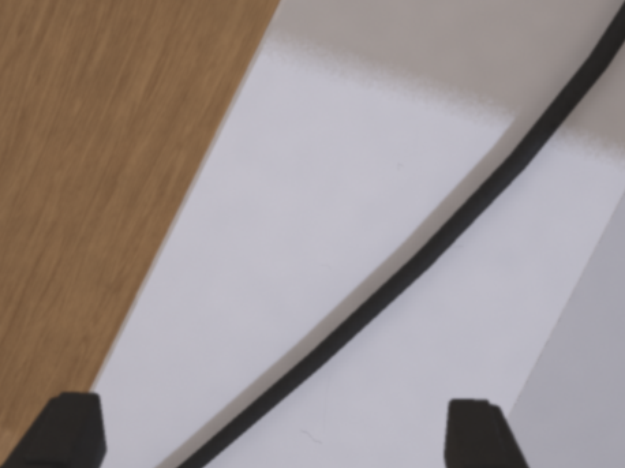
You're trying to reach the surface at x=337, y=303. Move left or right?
The answer is right.
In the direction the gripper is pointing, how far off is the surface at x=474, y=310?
0.114 metres ahead.
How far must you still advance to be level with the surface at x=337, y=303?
0.120 metres along the approach axis.
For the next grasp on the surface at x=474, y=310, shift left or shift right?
Going by the photo, right.
